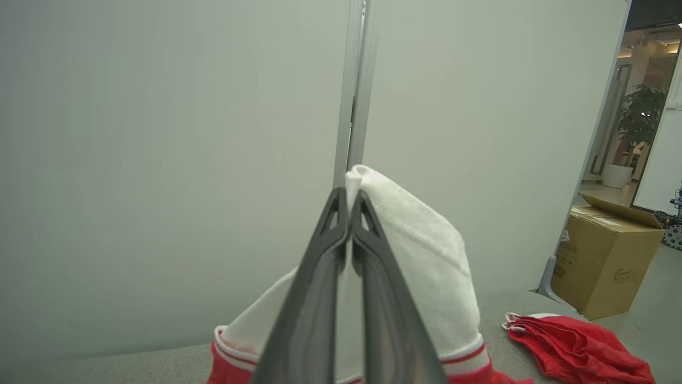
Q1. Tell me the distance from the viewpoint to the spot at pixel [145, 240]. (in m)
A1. 0.340

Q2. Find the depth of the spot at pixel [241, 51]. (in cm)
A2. 31.6

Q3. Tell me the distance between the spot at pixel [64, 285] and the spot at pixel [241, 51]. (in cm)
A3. 38.5

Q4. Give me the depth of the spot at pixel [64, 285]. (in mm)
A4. 324

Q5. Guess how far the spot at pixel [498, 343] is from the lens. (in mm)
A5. 371

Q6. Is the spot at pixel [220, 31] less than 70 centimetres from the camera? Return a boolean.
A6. True

